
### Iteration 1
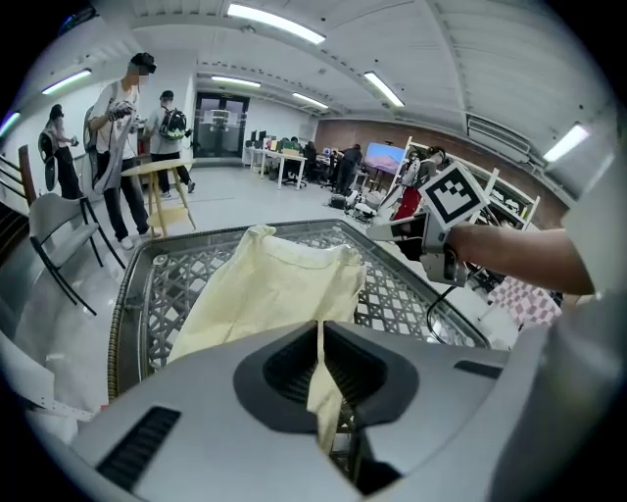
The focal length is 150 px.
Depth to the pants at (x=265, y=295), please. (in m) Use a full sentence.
The pants at (x=265, y=295) lies at roughly 0.21 metres from the camera.

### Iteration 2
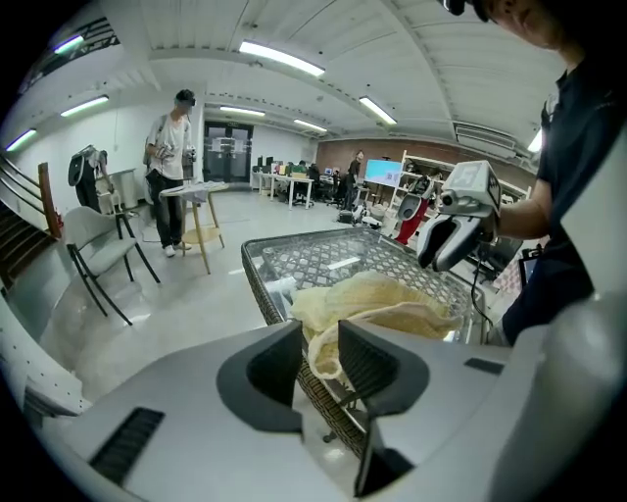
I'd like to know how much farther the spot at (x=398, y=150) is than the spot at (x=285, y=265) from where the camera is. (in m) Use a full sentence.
From the camera, the spot at (x=398, y=150) is more distant than the spot at (x=285, y=265) by 3.27 metres.
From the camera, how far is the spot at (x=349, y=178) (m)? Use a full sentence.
The spot at (x=349, y=178) has a depth from the camera of 3.85 metres.
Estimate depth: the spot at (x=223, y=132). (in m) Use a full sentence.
The estimated depth of the spot at (x=223, y=132) from the camera is 4.07 metres.
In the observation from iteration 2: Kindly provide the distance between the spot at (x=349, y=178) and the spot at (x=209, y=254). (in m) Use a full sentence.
A straight line from the spot at (x=349, y=178) to the spot at (x=209, y=254) would be 3.83 metres long.
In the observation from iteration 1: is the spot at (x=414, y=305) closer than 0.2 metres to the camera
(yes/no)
no
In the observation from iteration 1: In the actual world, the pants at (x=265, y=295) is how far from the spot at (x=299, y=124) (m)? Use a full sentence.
A string stretched from the pants at (x=265, y=295) to the spot at (x=299, y=124) would measure 7.18 metres.
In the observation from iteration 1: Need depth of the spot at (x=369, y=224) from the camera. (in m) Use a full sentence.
In camera coordinates, the spot at (x=369, y=224) has a depth of 2.53 metres.
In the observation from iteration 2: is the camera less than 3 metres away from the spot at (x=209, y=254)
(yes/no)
yes
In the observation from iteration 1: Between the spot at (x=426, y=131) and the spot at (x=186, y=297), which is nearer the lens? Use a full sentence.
Comparing the spot at (x=186, y=297) and the spot at (x=426, y=131), the smaller distance from the camera belongs to the spot at (x=186, y=297).
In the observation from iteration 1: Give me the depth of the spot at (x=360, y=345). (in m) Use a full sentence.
From where the picture was taken, the spot at (x=360, y=345) is about 0.07 metres away.
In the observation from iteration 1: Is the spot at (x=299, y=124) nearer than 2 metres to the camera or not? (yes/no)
no
